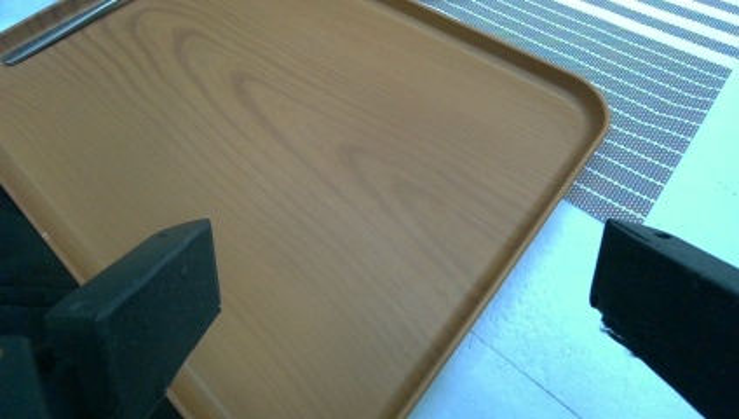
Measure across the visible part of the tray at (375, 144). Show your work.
True size ≈ 28.1 cm
Edges: (23, 208), (551, 208)
Size in pixels = 551 - 23 = 528 px
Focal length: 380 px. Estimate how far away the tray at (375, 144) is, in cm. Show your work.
Distance = focal length × true size / size in pixels = 380 × 28.1 / 528 = 20.2 cm
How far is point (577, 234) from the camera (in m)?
0.191
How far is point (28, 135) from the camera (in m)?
0.241
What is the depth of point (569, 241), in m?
0.189
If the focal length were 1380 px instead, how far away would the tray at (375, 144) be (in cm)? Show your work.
Distance = focal length × true size / size in pixels = 1380 × 28.1 / 528 = 73.4 cm
